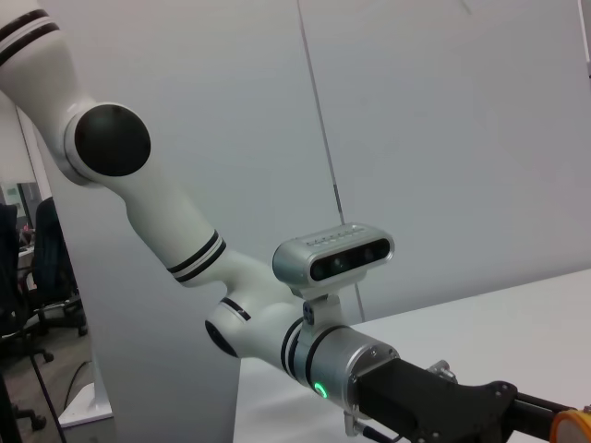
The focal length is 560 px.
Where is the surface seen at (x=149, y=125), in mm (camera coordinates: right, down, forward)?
(-222, -141, 818)

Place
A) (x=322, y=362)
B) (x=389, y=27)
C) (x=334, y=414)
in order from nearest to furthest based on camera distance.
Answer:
(x=322, y=362)
(x=334, y=414)
(x=389, y=27)

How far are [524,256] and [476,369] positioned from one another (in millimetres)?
308

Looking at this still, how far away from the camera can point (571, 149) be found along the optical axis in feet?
2.800

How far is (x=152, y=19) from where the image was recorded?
795mm

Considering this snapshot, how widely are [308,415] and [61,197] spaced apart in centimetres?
47.8

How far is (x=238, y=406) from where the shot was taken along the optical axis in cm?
67.6

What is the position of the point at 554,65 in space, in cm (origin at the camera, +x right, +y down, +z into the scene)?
(37.2, -23.1, 83.1)

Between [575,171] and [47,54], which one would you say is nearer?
[47,54]

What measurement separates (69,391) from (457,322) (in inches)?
100.85

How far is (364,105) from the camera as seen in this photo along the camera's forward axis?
2.727 ft

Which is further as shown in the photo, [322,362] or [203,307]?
[203,307]

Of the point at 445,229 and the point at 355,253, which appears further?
the point at 445,229

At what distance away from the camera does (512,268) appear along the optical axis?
2.889 feet

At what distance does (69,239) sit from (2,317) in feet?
8.164

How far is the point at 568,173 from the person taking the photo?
85.9 centimetres

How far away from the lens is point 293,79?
81.8 centimetres

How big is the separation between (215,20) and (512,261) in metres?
0.575

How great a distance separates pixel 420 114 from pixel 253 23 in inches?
10.93

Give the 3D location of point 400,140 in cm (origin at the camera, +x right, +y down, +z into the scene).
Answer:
(14.8, -12.4, 84.2)

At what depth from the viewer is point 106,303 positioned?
84.3 cm

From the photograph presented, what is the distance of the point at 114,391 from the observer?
866 millimetres

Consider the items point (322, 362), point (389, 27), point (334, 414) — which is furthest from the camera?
point (389, 27)
